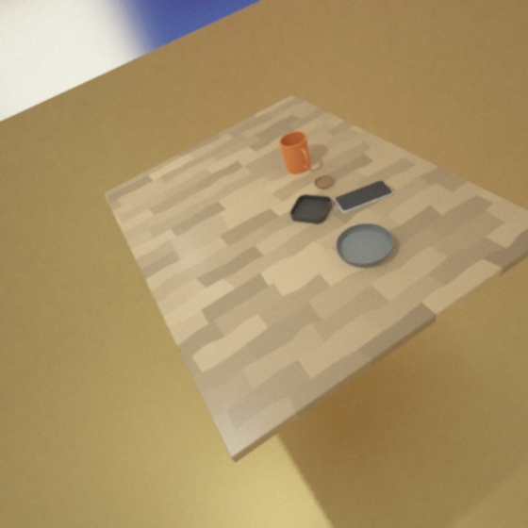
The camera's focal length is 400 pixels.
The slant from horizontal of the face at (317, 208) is 0°.
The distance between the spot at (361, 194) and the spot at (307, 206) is 15.6 cm.
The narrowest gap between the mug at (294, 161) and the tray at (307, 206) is 11.7 cm.
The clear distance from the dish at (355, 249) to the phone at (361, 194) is 8.0 cm.
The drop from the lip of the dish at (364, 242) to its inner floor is 2.0 cm.
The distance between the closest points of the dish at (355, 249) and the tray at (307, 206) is 8.7 cm.
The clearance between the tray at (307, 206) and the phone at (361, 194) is 1.0 cm.
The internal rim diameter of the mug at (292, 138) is 7.8 cm.
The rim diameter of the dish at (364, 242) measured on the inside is 13.6 cm.
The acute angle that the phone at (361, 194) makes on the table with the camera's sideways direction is 16°.
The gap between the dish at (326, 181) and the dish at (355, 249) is 20.8 cm.
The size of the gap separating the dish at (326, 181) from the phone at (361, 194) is 5.6 cm.
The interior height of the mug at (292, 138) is 10.1 cm.
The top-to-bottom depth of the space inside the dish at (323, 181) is 0.8 cm.
